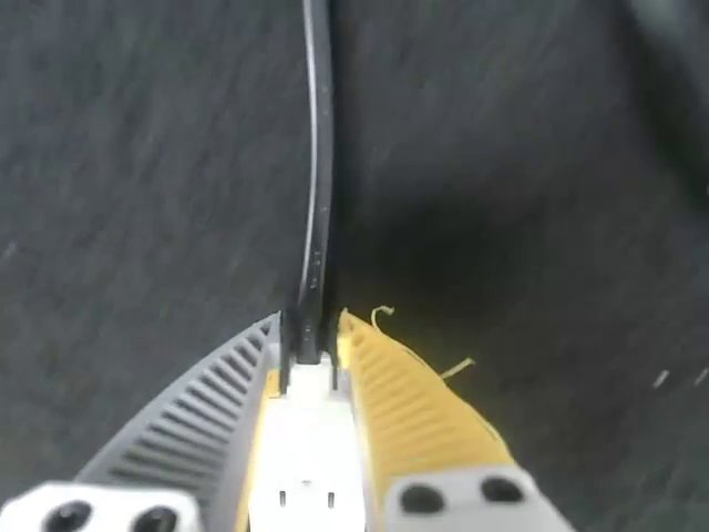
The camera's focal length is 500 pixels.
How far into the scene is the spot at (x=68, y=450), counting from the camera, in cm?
~16.0 cm
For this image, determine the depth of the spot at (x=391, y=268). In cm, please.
~12.1 cm
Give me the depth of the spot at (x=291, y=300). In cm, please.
~12.5 cm
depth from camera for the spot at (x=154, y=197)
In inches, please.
~4.4 in
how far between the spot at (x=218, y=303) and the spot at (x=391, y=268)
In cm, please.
~4.4 cm
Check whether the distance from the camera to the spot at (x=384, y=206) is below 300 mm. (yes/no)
yes
